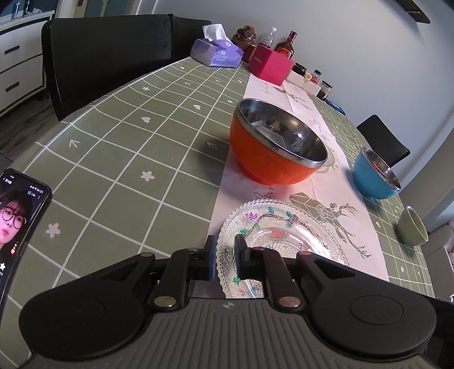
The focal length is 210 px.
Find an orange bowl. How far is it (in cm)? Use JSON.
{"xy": [275, 149], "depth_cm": 19.9}
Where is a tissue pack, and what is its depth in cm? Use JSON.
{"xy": [218, 53], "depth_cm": 53.8}
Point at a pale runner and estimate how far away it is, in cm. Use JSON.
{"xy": [330, 191], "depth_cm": 32.8}
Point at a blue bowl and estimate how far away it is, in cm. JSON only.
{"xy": [374, 178], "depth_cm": 34.3}
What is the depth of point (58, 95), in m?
0.18
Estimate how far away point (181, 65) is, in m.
0.47
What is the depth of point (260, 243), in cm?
18.7
